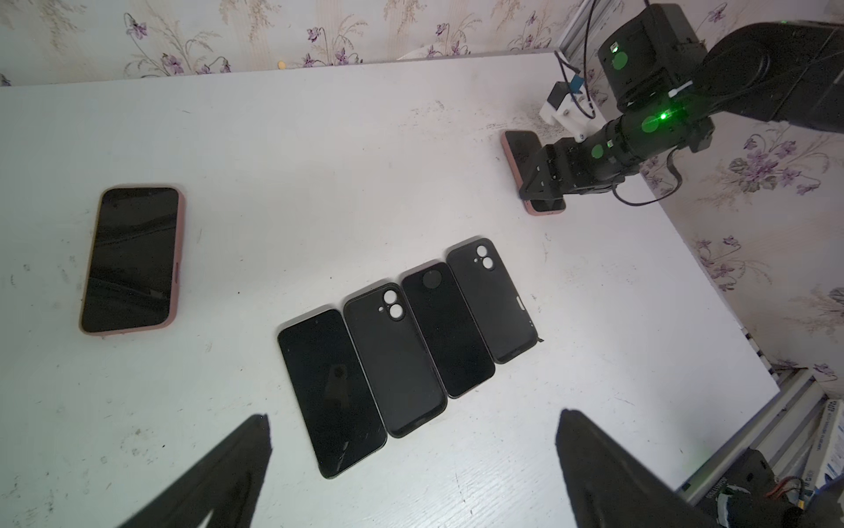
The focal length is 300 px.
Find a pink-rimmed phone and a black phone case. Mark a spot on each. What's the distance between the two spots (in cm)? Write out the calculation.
Pink-rimmed phone: at (130, 299), depth: about 29.3 cm
Black phone case: at (505, 325), depth: about 38.9 cm
Gap across the image: about 40.3 cm
Depth gap = 38.9 - 29.3 = 9.6 cm
Straight-line distance = sqrt(gap across the image^2 + depth gap^2) = sqrt(40.3^2 + 9.6^2) = 41.4 cm
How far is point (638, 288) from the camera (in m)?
0.475
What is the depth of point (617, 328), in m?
0.437
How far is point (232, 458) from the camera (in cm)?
7.5
